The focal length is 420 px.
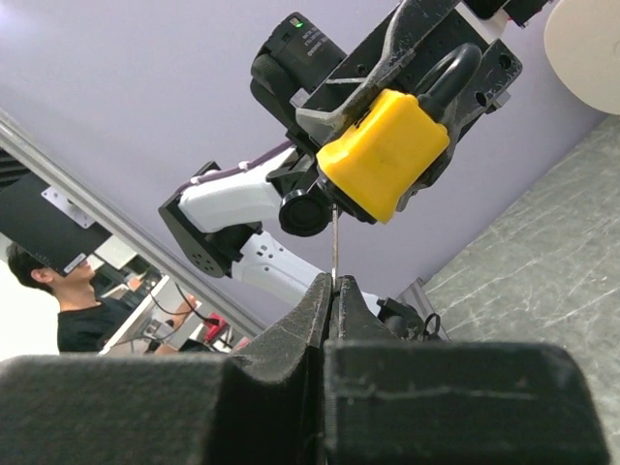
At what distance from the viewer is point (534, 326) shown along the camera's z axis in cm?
51.6

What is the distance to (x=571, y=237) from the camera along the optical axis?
575 mm

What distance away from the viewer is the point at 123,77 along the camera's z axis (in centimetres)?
74.5

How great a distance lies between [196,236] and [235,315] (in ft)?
1.132

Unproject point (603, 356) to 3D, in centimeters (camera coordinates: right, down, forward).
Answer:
(31.0, 13.1, 41.2)

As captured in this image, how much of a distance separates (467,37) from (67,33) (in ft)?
2.419

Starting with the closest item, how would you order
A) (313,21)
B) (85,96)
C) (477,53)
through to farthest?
(477,53) < (313,21) < (85,96)

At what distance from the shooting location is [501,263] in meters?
0.668

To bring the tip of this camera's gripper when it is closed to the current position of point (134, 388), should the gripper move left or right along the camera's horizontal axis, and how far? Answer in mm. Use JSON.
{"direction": "left", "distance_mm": 23}

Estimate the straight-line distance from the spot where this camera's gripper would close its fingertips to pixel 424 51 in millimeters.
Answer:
133

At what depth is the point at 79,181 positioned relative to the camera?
788 mm

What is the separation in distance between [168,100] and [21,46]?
0.239 metres

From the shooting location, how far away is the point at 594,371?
16.06 inches

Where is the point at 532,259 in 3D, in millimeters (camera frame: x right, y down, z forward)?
(341, 41, 612)

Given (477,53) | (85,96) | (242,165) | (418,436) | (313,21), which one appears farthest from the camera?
(85,96)

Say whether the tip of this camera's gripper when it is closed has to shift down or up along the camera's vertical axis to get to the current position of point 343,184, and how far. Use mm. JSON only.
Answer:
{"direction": "up", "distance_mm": 32}

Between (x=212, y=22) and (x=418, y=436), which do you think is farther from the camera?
(x=212, y=22)

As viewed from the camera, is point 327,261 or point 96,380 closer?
point 96,380

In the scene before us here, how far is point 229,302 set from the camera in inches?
32.78

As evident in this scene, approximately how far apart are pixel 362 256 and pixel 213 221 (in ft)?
1.328

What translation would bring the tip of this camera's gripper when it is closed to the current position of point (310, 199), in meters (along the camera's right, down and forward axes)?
(-0.010, -0.033, 0.036)

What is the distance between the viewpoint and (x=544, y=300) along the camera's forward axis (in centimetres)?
53.3

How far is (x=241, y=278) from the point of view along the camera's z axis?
565mm

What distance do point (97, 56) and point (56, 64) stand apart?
0.069 m

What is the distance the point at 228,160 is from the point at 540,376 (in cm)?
78.1

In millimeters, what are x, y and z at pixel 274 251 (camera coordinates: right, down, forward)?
(-45, 25, 558)

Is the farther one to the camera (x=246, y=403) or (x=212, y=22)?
(x=212, y=22)
